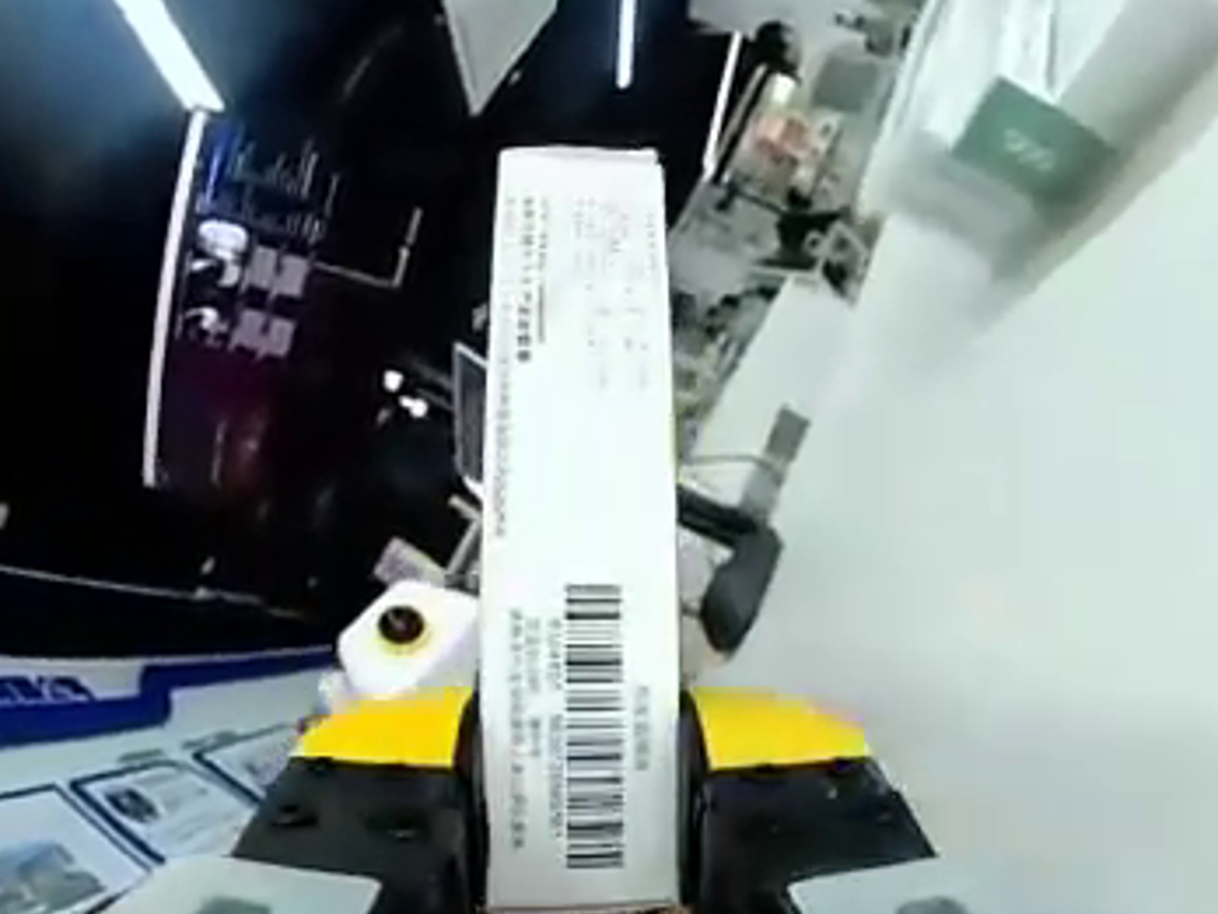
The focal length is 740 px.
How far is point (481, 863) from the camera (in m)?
0.086
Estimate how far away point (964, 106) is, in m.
0.244
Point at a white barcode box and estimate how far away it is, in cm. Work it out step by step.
Location: (582, 586)
Edges: (484, 533), (669, 530)
Apparent size = sqrt((669 - 484)^2 + (533 - 530)^2) = 185 px
True size: about 2.8 cm
Depth = focal length * true size / apparent size = 740 * 2.8 / 185 = 11.2 cm
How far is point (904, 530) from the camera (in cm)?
29.8
